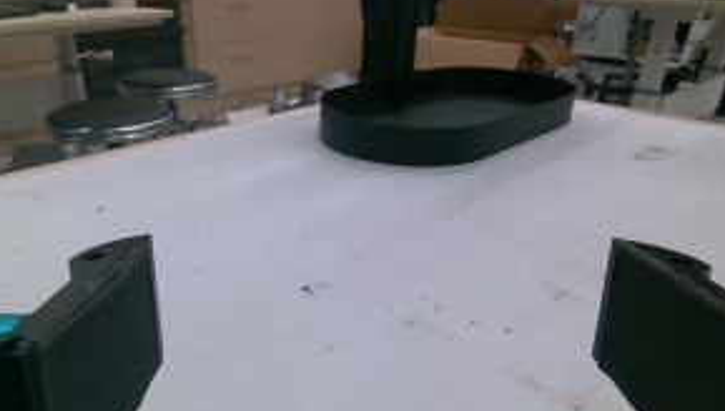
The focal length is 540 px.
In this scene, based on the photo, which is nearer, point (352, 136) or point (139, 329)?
point (139, 329)

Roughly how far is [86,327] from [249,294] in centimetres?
17.2

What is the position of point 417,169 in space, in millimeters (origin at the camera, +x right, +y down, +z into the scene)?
(40, -26, 408)

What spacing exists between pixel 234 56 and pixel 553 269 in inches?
117.73

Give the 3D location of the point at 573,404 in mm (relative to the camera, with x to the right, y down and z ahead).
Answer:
(72, 69, 188)

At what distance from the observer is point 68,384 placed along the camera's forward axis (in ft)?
0.21

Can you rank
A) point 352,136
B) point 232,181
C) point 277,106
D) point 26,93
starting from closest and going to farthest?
point 232,181, point 352,136, point 26,93, point 277,106

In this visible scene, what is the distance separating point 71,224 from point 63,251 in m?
0.03

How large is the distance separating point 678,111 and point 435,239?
226.9 cm

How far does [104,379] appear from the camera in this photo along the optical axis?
74 millimetres

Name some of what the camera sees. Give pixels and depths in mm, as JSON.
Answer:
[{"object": "tray", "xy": [445, 114], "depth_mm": 583}]

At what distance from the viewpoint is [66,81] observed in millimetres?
1733

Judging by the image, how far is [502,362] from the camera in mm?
207

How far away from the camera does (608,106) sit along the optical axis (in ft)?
2.08

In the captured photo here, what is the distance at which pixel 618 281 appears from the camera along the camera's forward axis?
0.10 m

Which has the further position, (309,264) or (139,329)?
(309,264)

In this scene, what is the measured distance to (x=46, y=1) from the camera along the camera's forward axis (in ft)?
4.92

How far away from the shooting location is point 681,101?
2.21 m
